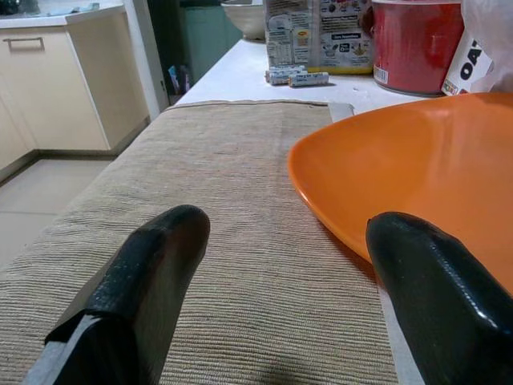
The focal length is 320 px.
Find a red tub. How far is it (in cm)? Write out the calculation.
Pixel: (413, 45)
Opposite edges: (373, 47), (456, 47)
Size in the image = 456 - 373 = 83 px
Real size ≈ 8.3 cm
Depth = focal length · real size / size in the image = 320 · 8.3 / 83 = 32.0 cm
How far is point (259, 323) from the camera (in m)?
0.121
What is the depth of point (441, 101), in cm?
27.2
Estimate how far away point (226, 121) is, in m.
0.294
